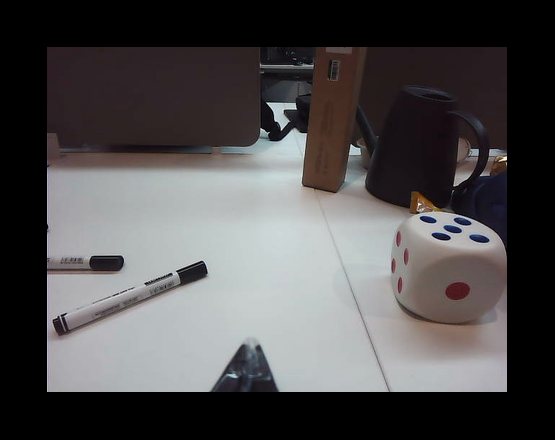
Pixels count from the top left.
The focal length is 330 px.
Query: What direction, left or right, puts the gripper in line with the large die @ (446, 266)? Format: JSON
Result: {"estimate": "right"}
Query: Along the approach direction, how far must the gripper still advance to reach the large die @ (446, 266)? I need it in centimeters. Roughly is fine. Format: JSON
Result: {"estimate_cm": 16}
